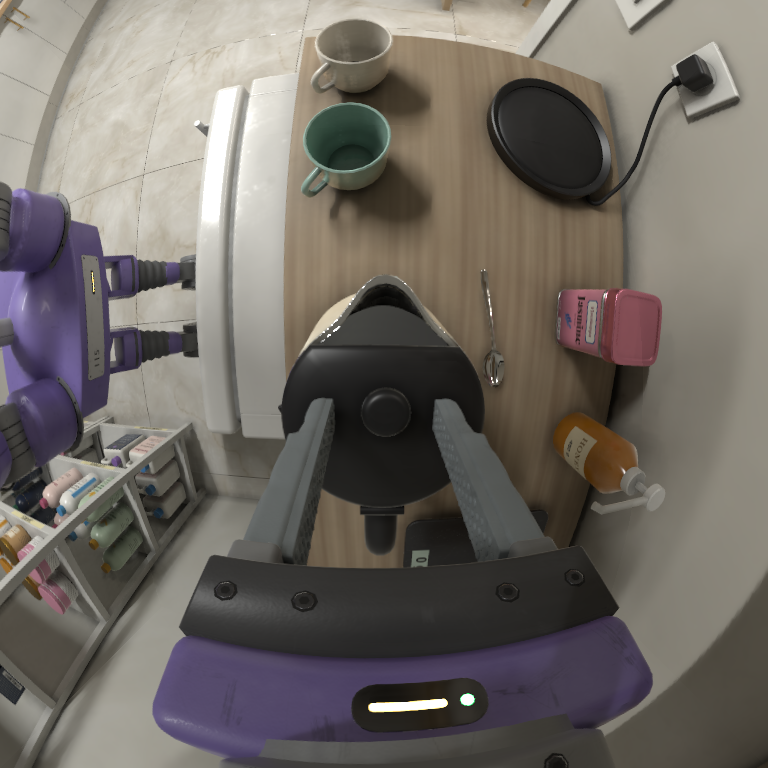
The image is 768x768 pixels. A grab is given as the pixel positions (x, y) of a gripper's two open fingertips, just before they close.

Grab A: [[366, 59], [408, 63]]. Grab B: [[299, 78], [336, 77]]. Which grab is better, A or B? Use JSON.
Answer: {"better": "A", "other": "finger_hits_object"}

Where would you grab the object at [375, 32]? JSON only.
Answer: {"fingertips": [[308, 83], [389, 76]]}

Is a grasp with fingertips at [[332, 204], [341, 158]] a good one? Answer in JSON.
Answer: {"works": true}

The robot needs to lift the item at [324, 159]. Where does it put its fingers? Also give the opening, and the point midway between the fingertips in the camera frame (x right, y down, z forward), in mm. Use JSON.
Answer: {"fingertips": [[304, 163], [392, 162]], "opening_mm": 90, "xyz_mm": [-36, -225, 280]}

